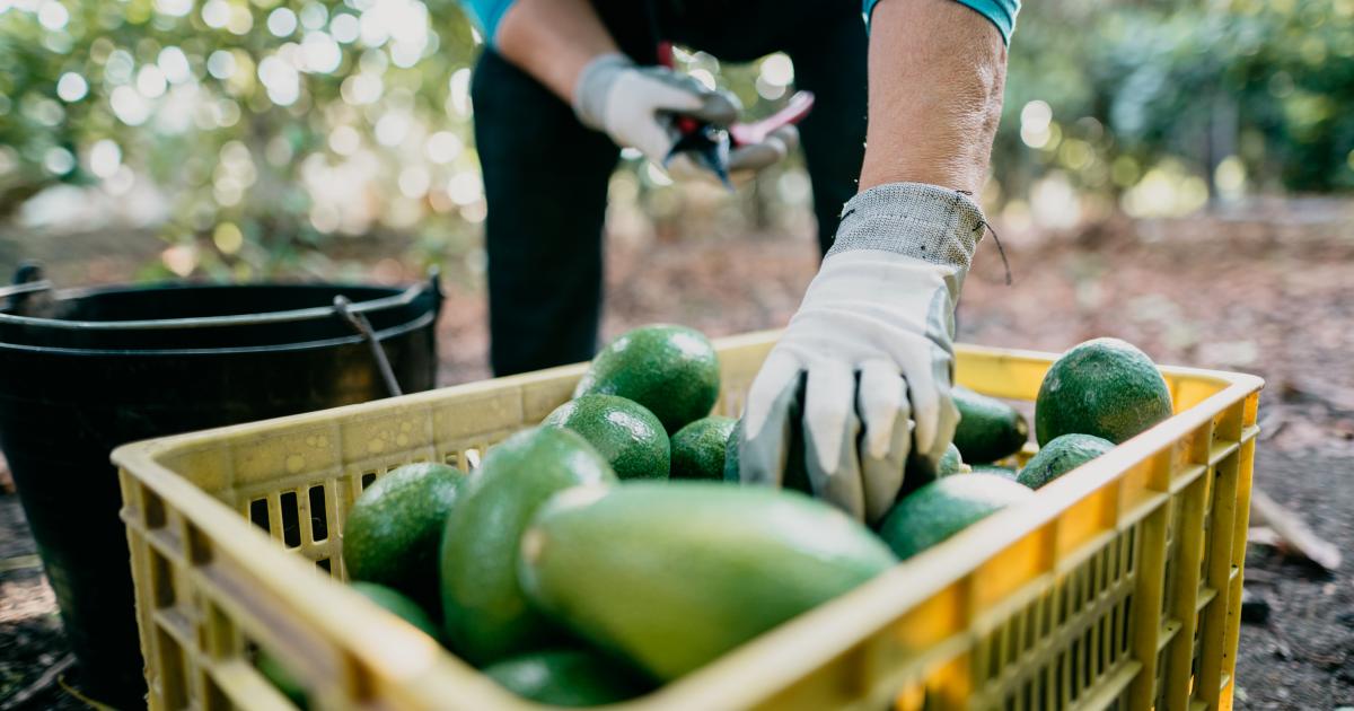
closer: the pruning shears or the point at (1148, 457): the point at (1148, 457)
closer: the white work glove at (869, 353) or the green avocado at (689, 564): the green avocado
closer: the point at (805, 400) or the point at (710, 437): the point at (805, 400)
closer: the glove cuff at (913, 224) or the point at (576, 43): the glove cuff at (913, 224)
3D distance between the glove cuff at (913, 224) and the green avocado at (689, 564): 295 mm
